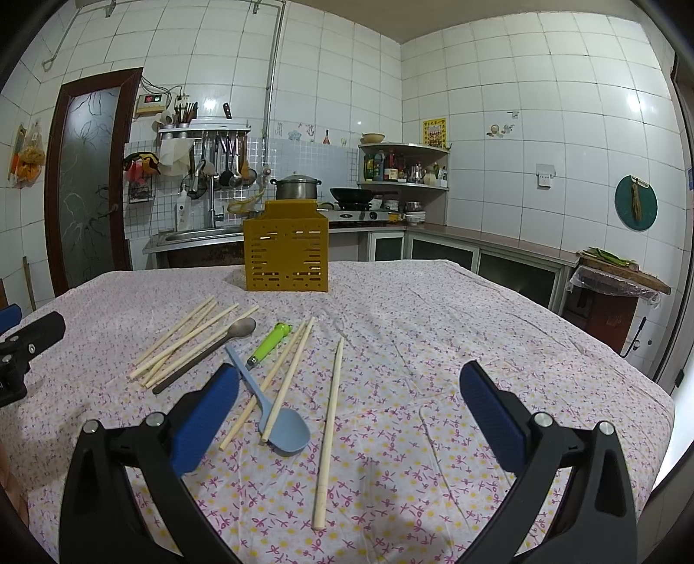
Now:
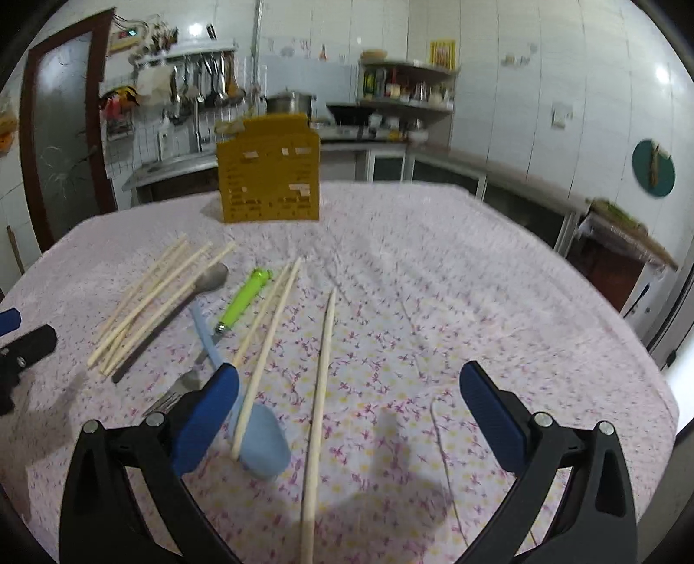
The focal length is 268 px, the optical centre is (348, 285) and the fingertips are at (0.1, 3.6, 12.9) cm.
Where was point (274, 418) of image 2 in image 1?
[297, 417]
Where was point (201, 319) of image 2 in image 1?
[235, 355]
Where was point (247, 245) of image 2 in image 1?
[268, 308]
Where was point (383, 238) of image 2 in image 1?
[381, 304]
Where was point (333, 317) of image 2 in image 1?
[342, 356]
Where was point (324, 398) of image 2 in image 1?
[335, 405]
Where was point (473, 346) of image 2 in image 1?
[453, 371]
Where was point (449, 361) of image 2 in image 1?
[433, 382]
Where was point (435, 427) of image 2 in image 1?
[423, 424]
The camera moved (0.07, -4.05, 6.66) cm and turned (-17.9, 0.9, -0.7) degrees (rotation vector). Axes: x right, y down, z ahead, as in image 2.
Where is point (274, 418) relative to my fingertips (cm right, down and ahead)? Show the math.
Match in image 1: (297, 417)
Lens distortion: large, but it mostly cancels out here
Without the rotation = (297, 417) rotated by (17.9, -0.9, 0.7) degrees = (297, 324)
Parallax in y = 324 − 418 = -94 px
Pixels from centre = 324 − 285 = 39 px
Depth = (focal length × move down − pixels from centre × move ahead) ÷ parallax = (268 × (-4.05) − 39 × 6.66) ÷ (-94) = (-1085.4 − 259.74) ÷ (-94) = -1345.14 ÷ (-94) = 14.3 cm
Right of the camera ≈ -4.5 cm
Down from the camera ≈ 8.0 cm
From the fingertips = (right, down, depth) − fingertips = (-4.5, 8.0, 14.3) − (0.1, 3.6, 12.9) = (-4.6, 4.4, 1.4) cm
If I closed now, would that point be between the fingertips? no
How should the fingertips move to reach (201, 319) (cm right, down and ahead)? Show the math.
Match in image 1: (235, 355)
Lens distortion: large, but it mostly cancels out here
Without the rotation = (235, 355) rotated by (17.9, -0.9, 0.7) degrees = (233, 269)
Parallax in y = 269 − 319 = -50 px
Pixels from centre = 269 − 285 = -16 px
Depth = (focal length × move down − pixels from centre × move ahead) ÷ parallax = (268 × (-4.05) − (-16) × 6.66) ÷ (-50) = (-1085.4 − (-106.56)) ÷ (-50) = -978.84 ÷ (-50) = 19.6 cm
Right of the camera ≈ -12.1 cm
Down from the camera ≈ 2.9 cm
From the fingertips = (right, down, depth) − fingertips = (-12.1, 2.9, 19.6) − (0.1, 3.6, 12.9) = (-12.2, -0.7, 6.7) cm
If I closed now, would that point be between the fingertips? no
